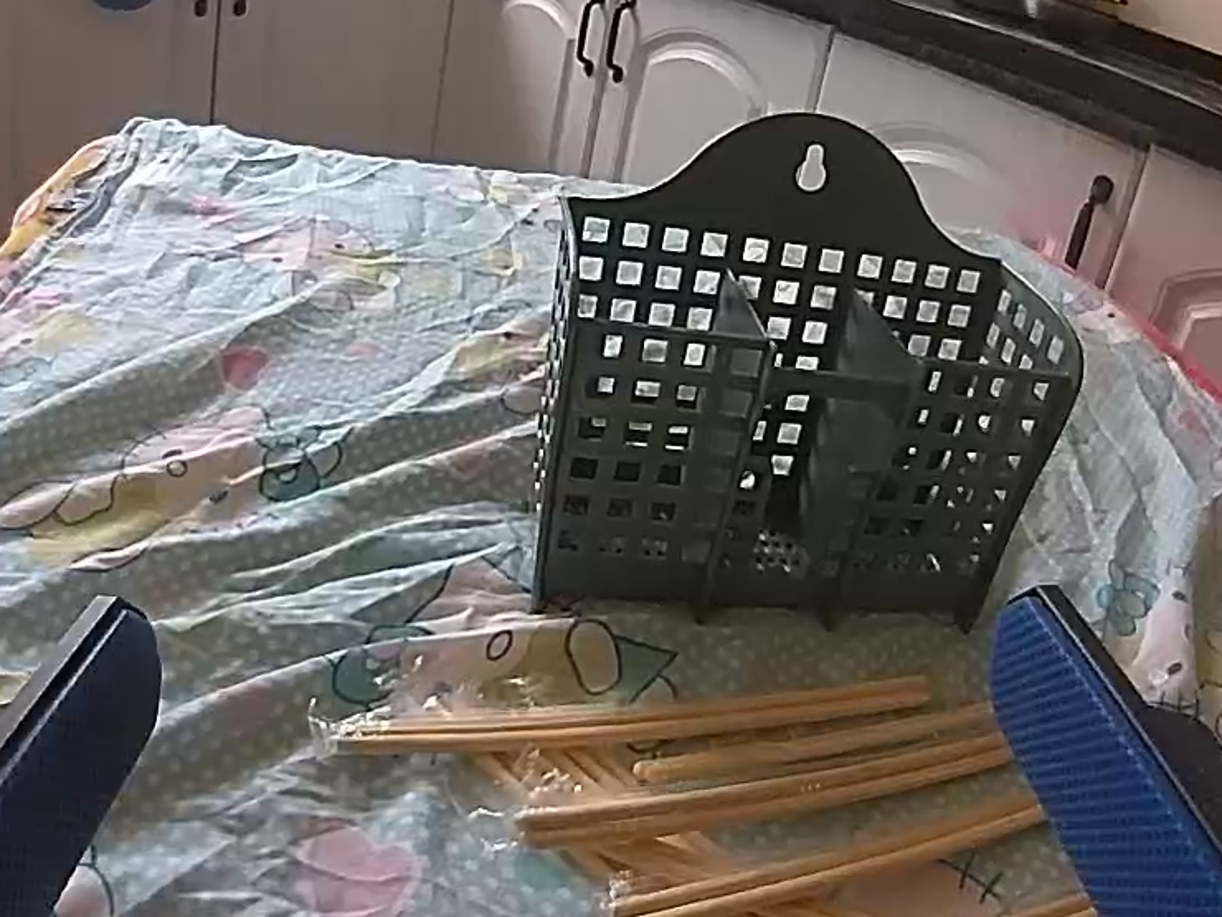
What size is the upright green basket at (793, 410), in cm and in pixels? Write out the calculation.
Real size ≈ 17.6 cm
Edge pixels: (796, 610), (822, 117)
Size in the image = √((822 − 796)² + (610 − 117)²) = 494 px
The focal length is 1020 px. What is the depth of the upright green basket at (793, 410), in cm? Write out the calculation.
Distance from the camera = focal length × real size / size in the image = 1020 × 17.6 / 494 = 36.3 cm
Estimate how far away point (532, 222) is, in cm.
66.6
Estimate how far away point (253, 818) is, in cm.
23.6
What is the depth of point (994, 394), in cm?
31.6
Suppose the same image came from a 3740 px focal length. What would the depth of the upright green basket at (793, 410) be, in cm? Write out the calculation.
Distance from the camera = focal length × real size / size in the image = 3740 × 17.6 / 494 = 133.2 cm
